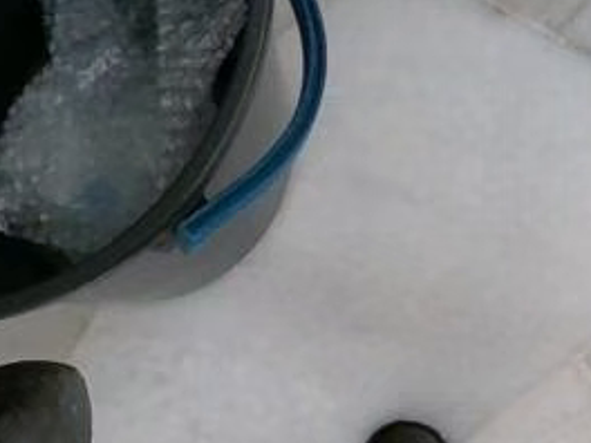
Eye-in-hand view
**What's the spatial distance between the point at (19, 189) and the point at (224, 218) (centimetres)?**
26.9 centimetres

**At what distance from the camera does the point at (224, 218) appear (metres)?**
0.387 metres

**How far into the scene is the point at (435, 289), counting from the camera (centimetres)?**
62.8 centimetres

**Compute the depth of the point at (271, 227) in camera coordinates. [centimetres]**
64.6 centimetres

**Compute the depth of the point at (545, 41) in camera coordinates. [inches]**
25.0 inches

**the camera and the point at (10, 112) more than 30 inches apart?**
no

